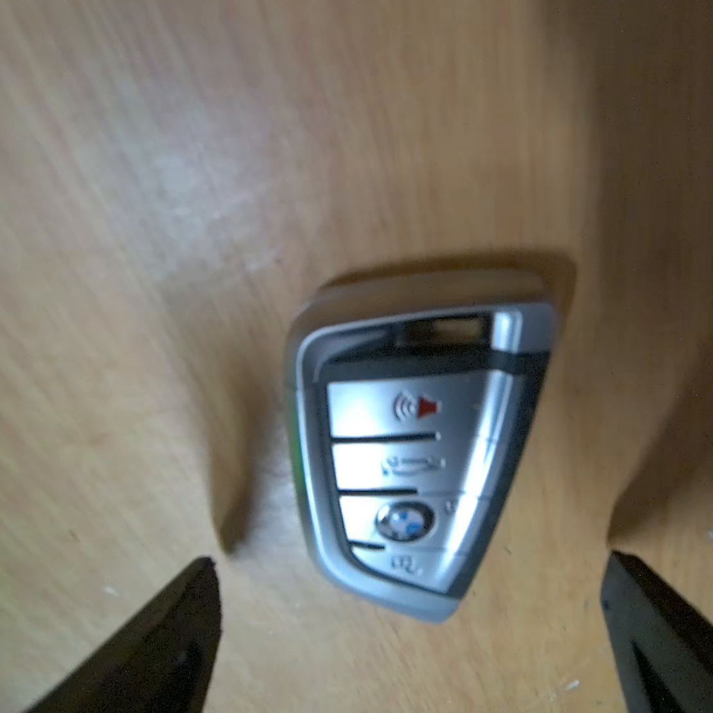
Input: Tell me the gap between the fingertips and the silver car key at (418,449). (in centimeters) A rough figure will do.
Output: 4
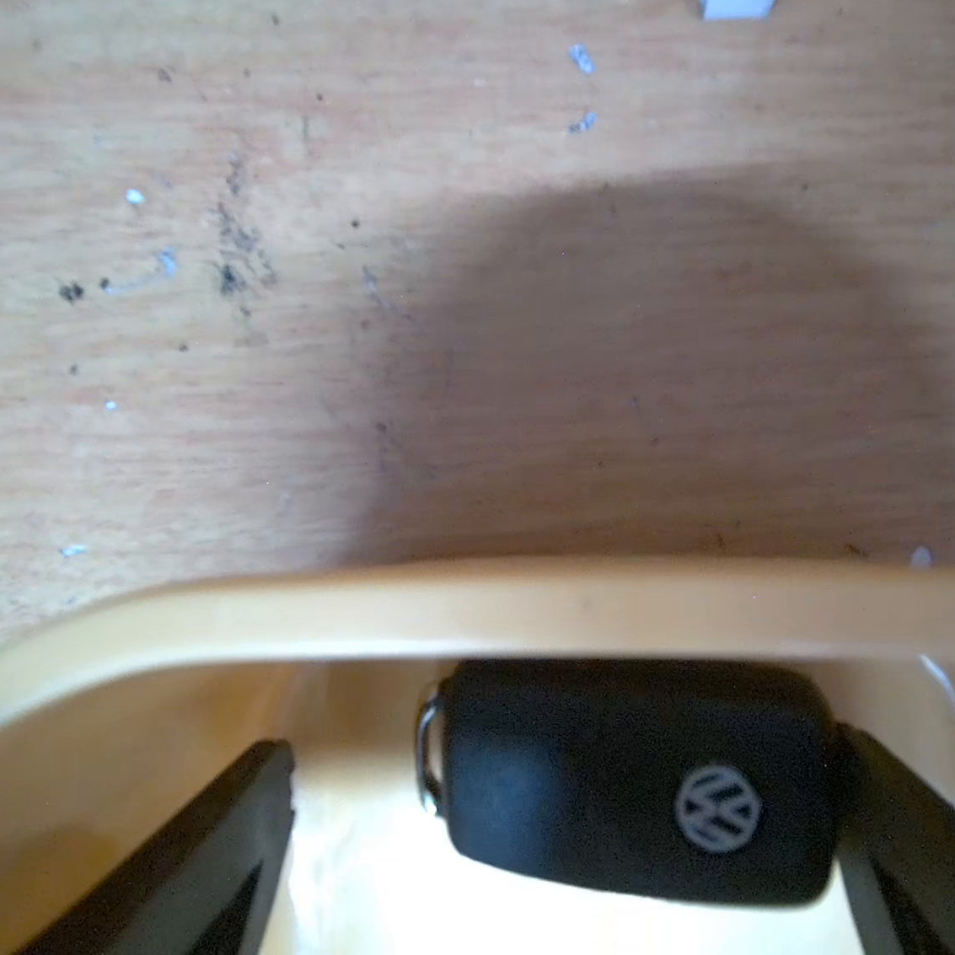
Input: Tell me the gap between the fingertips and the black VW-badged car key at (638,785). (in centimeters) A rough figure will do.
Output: 2
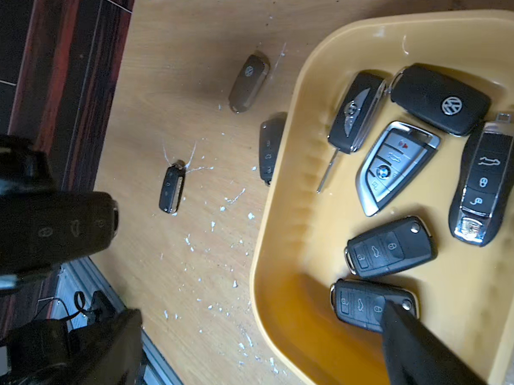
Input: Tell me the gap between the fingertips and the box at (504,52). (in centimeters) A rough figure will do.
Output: 21
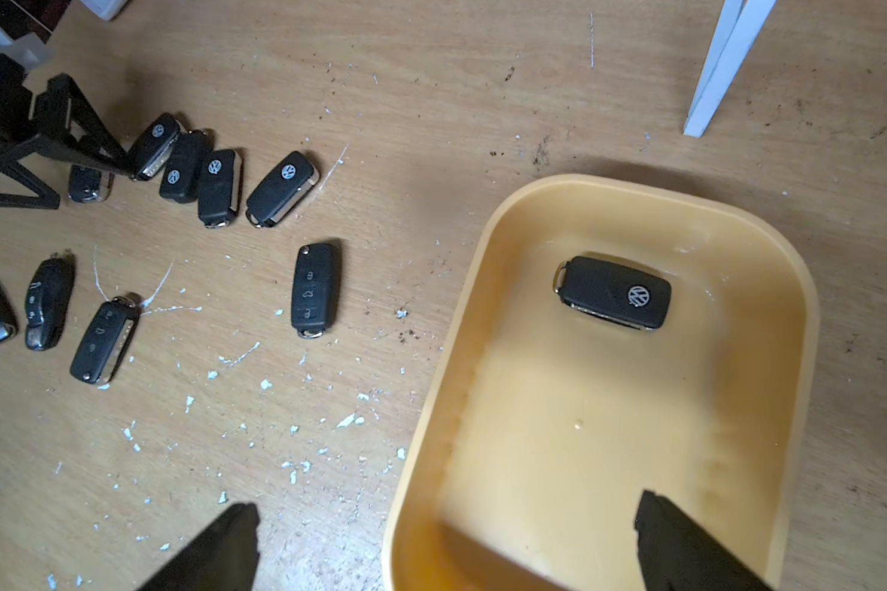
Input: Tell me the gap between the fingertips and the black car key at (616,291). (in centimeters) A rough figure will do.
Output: 20
